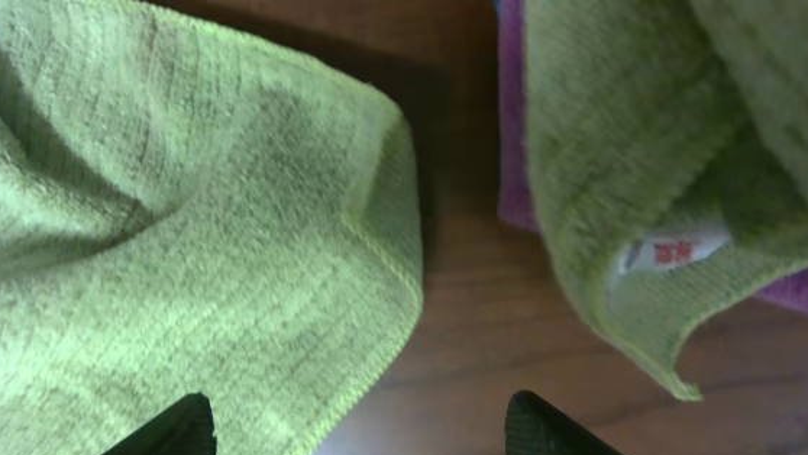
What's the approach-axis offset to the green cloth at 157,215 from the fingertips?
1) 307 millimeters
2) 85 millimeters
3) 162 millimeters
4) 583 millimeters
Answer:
2) 85 millimeters
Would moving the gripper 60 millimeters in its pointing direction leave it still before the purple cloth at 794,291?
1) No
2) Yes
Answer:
1) No
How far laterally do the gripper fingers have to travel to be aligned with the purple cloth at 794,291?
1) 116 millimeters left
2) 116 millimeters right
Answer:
2) 116 millimeters right
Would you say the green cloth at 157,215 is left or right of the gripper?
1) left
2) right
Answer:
1) left
